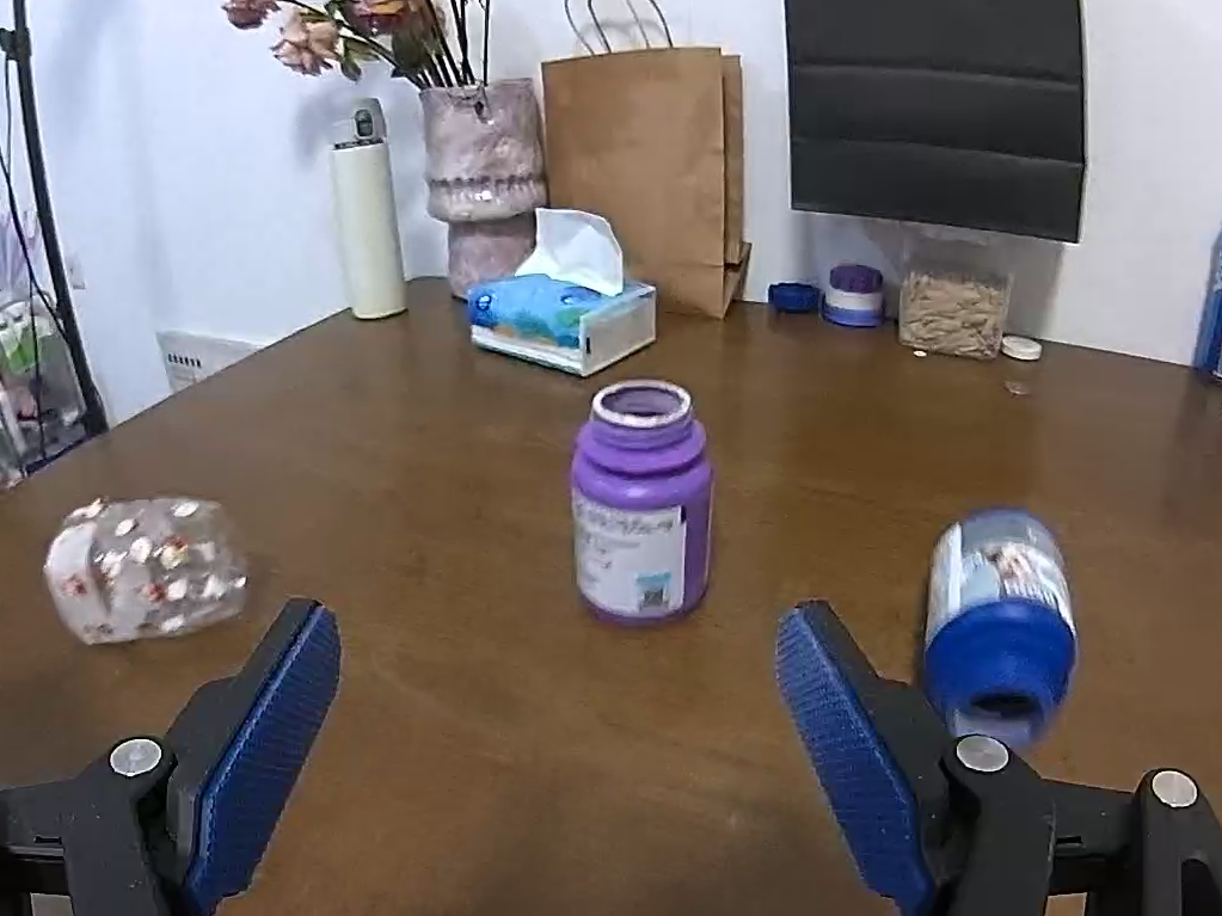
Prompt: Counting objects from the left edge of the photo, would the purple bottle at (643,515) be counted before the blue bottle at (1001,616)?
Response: Yes

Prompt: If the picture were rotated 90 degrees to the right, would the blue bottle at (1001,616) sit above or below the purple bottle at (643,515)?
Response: Below

